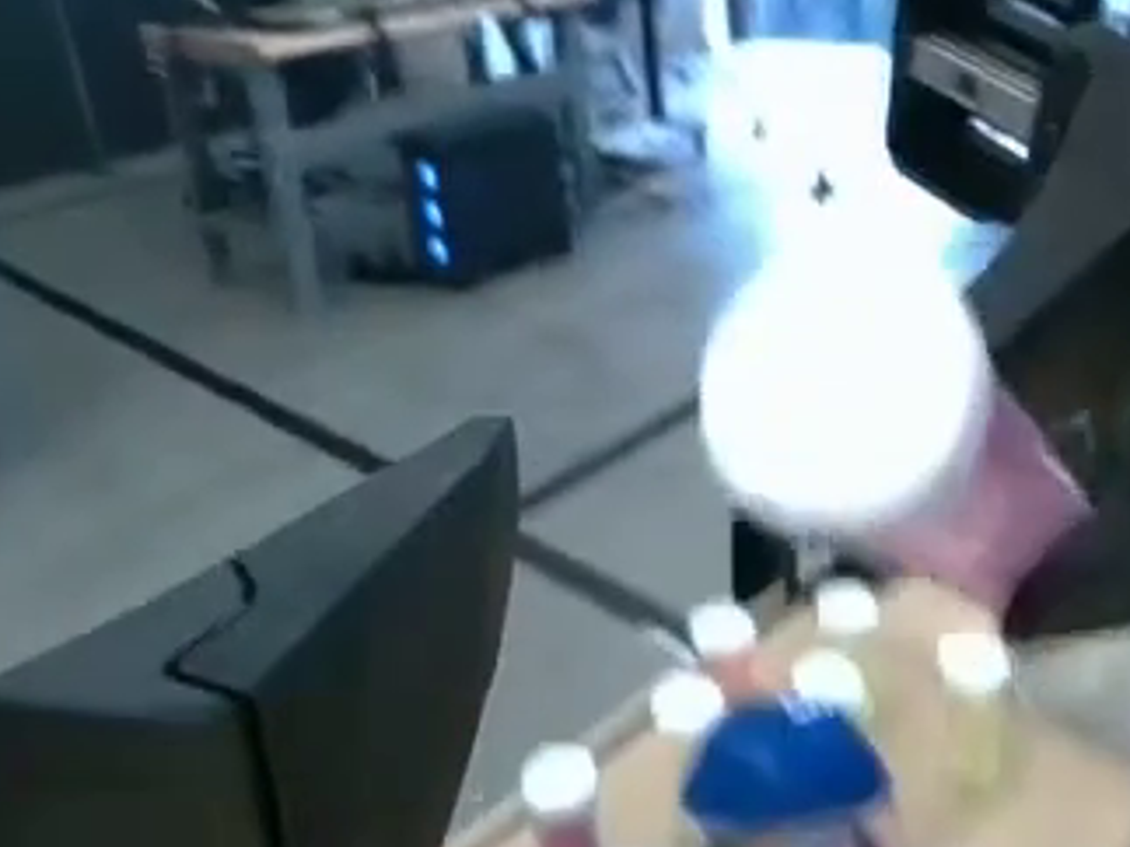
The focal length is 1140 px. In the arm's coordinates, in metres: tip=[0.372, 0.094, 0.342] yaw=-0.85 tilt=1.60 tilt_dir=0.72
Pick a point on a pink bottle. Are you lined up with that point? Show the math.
Pink bottle: pixel (900, 449)
Where the gripper would land if lowered vertically: (822, 464)
Offset right in the image ≈ 0.007 m
Offset up in the image ≈ -0.005 m
Image right, in the arm's axes = (cos(yaw), sin(yaw)) = (cos(-0.85), sin(-0.85)) = (0.660, -0.751)
Image up, in the arm's axes = (-sin(yaw), cos(yaw)) = (0.751, 0.660)
Move = offset right * image right + offset up * image up = 0.007 * (0.660, -0.751) + (-0.005) * (0.751, 0.660) = (0.001, -0.009) m
Goal = tip + move = (0.372, 0.094) + (0.001, -0.009) = (0.373, 0.085) m
Distance to move = sqrt(0.001^2 + (-0.009)^2) = 0.009 m
Lined up (within 0.02 m)? 0.009 < 0.02, so yes
